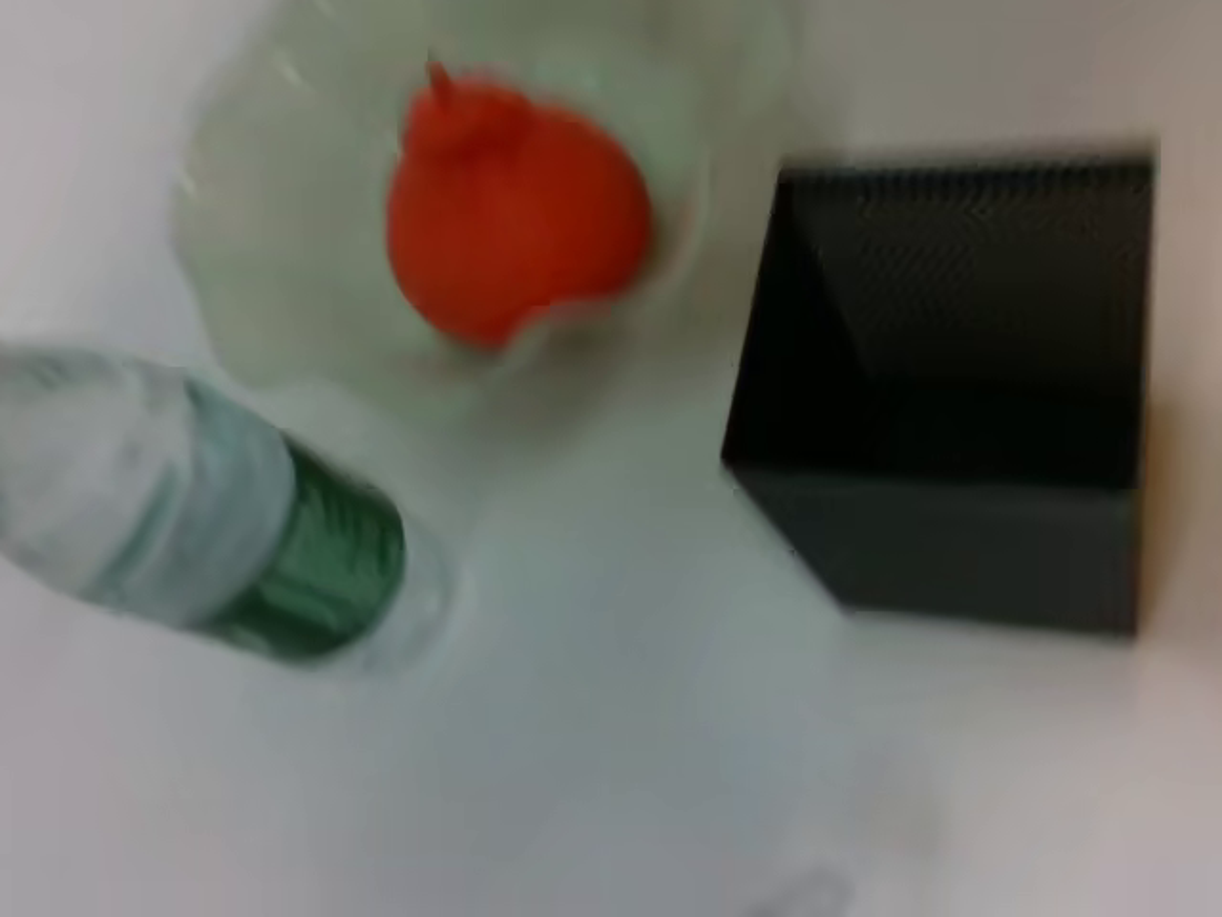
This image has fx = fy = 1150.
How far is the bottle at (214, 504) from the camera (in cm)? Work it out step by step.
Physical size ≈ 5.4 cm
Opposite edges: (177, 627), (243, 410)
Size in the image = sqrt((243 - 177)^2 + (627 - 410)^2) = 227 px
Distance = focal length * physical size / size in the image = 1150 * 5.4 / 227 = 27.4 cm
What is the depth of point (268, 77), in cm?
41.6
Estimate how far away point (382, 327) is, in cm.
38.6
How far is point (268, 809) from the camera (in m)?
0.344
